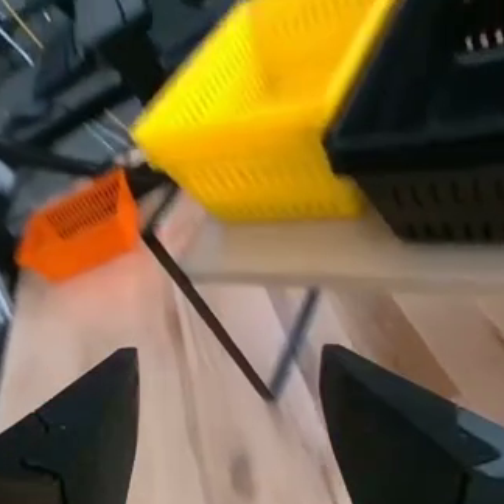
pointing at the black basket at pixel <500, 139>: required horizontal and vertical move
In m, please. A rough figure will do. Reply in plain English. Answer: Move the gripper 0.08 metres right and 0.04 metres up.
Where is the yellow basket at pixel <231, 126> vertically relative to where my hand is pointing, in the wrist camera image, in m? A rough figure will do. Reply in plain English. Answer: A correction of 0.04 metres up.
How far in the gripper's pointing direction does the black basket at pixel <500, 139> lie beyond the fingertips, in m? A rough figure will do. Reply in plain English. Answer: Still 0.06 metres.
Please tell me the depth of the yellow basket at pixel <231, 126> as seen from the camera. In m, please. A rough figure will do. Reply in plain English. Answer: It's about 0.23 metres away.
